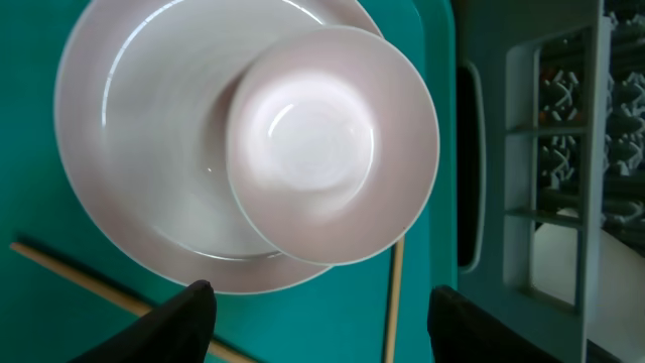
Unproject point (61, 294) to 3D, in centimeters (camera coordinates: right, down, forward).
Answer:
(-13.6, 5.8, 16.8)

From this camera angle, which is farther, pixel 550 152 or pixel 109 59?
pixel 550 152

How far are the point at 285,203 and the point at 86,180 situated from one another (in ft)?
0.34

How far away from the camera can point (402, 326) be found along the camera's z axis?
0.831 ft

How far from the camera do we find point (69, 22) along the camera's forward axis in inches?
6.27

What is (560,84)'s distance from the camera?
10.23 inches

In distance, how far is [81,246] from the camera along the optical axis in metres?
0.17

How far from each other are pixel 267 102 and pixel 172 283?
0.391 feet

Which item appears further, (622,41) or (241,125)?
(622,41)

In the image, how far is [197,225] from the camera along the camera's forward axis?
0.19 metres

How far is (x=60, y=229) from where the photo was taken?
0.543 feet

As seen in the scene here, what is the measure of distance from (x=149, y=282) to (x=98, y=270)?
26 mm

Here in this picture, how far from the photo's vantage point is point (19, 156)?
0.515 ft

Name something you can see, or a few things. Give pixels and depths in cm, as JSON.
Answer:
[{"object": "plate", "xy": [131, 151], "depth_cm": 17.0}, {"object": "pinkish-white bowl", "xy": [334, 146], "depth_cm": 21.5}]

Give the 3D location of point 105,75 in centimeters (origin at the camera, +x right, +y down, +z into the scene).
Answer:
(-10.7, -5.3, 15.9)

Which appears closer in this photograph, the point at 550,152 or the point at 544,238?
the point at 544,238

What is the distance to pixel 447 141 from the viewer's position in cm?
24.1

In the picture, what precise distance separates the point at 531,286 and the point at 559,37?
0.15 metres
